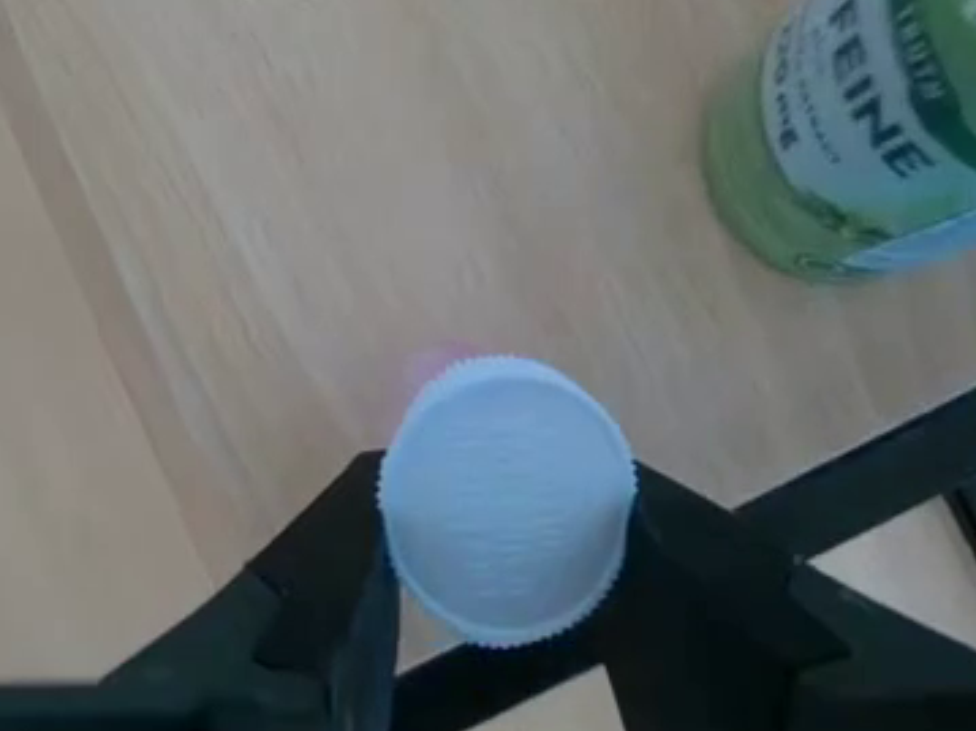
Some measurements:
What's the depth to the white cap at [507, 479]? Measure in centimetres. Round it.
Roughly 9 centimetres.
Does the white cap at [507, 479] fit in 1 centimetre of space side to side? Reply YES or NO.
NO.
